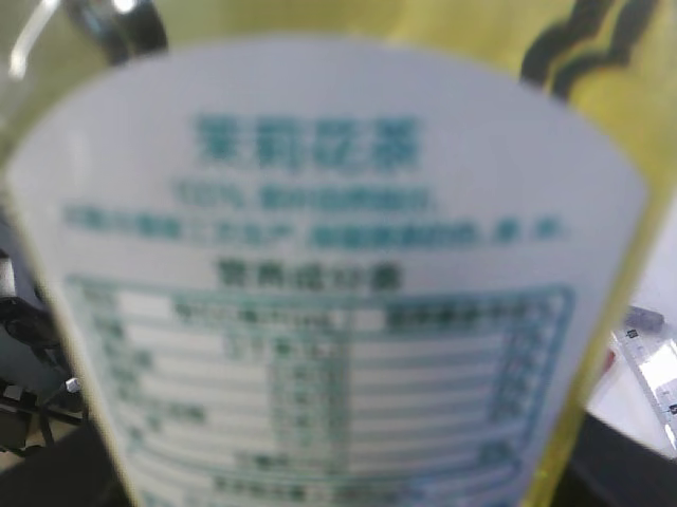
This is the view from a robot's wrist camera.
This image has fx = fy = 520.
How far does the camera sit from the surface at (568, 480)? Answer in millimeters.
66 mm.
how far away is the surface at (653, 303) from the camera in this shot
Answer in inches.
13.7 in.
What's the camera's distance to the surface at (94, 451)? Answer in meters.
0.072 m.
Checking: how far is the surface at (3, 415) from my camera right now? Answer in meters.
1.335 m.
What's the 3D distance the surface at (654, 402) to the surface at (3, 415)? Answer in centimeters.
150.9 cm.
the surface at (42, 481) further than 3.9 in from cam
Nope.
